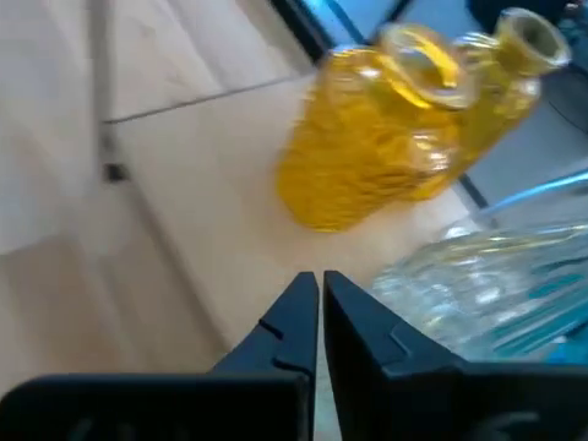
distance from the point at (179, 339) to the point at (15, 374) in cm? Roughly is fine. About 8 centimetres.
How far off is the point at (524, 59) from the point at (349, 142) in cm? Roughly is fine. About 9 centimetres.
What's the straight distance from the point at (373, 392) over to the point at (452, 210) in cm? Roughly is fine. About 24 centimetres.
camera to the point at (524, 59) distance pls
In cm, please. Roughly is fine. About 18 centimetres.
